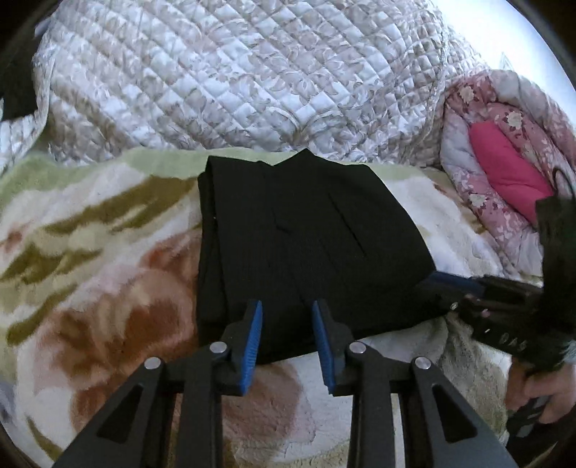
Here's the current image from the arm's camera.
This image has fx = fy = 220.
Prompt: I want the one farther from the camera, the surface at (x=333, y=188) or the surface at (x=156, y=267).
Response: the surface at (x=333, y=188)

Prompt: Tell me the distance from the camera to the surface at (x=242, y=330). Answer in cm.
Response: approximately 9.0 centimeters

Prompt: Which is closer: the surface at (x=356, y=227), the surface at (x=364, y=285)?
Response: the surface at (x=364, y=285)

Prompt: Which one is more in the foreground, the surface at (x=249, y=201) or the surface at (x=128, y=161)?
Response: the surface at (x=249, y=201)

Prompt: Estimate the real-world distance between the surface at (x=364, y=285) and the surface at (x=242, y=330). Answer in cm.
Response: approximately 10.0 centimeters

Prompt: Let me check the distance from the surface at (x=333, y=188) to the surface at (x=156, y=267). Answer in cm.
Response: approximately 18.4 centimeters

